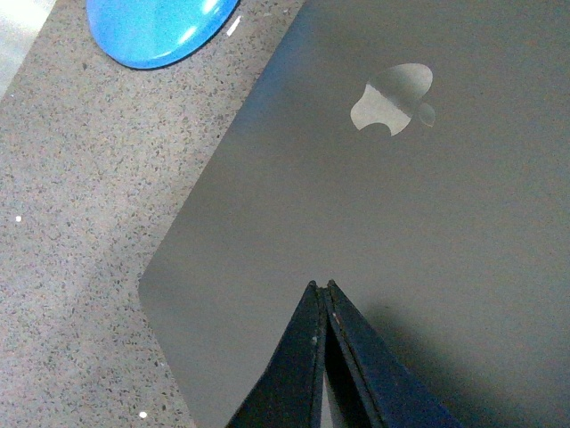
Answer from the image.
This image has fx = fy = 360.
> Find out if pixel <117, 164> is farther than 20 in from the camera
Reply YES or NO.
NO
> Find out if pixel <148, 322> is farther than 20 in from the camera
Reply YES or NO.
NO
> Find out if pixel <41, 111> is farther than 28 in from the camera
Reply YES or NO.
NO
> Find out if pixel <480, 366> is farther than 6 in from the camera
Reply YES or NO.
NO
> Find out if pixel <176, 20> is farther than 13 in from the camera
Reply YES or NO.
NO
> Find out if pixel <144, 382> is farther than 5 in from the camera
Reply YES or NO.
YES
